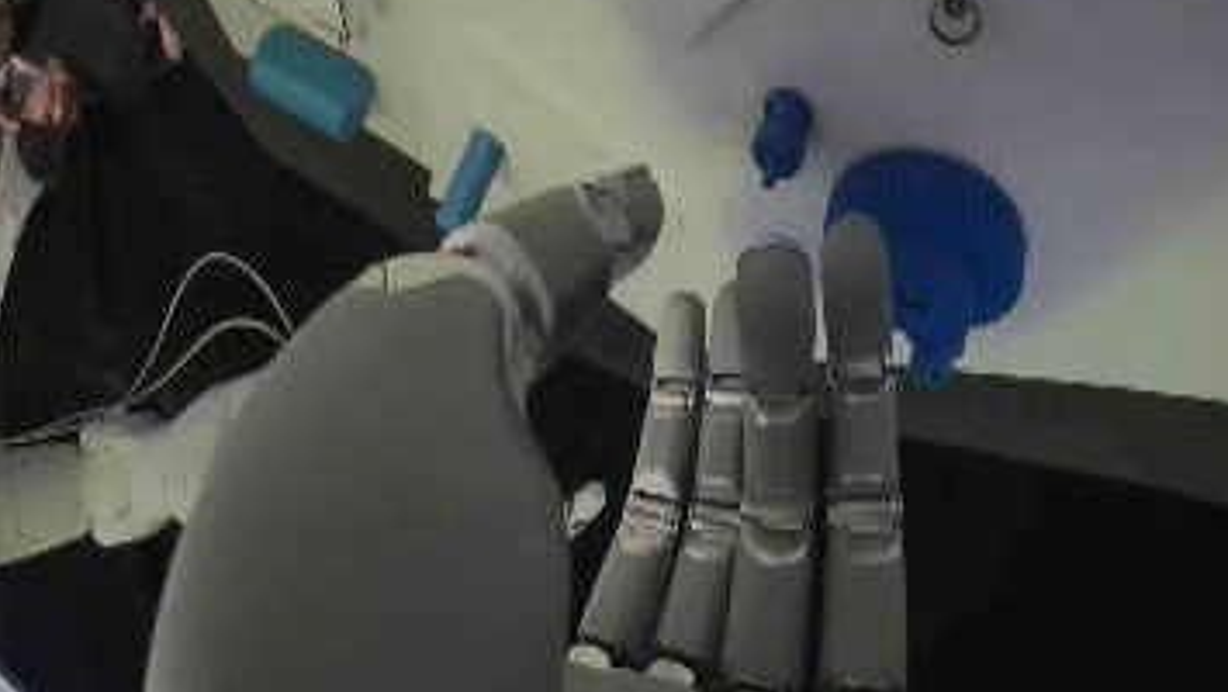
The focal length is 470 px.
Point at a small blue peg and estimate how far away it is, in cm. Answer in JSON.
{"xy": [780, 133], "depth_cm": 10.0}
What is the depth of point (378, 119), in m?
0.234
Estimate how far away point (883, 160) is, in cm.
9.7
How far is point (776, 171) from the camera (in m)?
0.103
